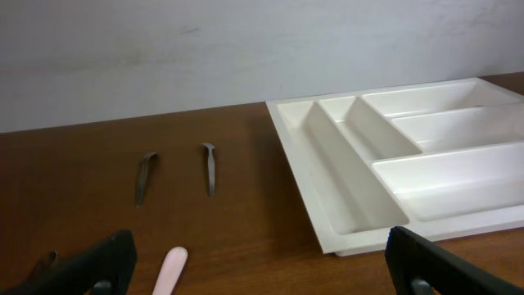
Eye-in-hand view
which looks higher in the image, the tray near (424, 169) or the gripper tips The tray near (424, 169)
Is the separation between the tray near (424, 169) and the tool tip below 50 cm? Yep
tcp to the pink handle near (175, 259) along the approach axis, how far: 12.5 cm
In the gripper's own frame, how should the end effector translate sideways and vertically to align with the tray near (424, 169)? Right 20.5 cm / down 9.9 cm
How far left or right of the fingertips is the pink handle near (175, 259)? Left 9.0 cm
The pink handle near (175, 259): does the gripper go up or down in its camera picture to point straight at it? Down
